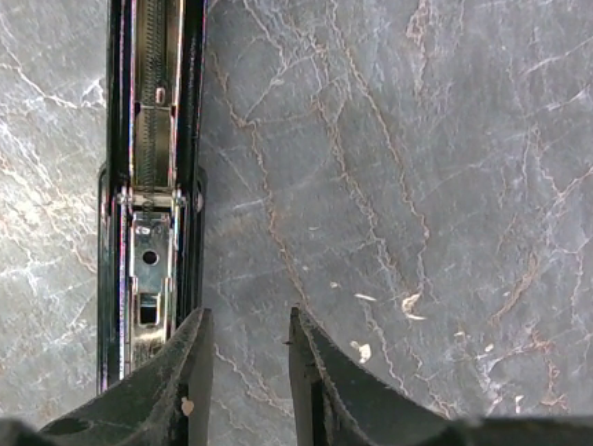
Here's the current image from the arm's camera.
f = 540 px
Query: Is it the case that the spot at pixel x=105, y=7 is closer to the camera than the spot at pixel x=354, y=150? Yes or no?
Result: yes
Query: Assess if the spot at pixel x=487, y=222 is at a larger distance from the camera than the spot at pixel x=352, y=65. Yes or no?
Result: yes
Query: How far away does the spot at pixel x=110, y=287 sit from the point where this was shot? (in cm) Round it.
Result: 15 cm
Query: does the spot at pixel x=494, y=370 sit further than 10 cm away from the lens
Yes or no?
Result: yes
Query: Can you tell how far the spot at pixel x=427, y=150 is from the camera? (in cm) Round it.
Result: 18 cm
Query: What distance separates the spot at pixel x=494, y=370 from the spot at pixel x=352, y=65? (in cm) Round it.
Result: 13 cm
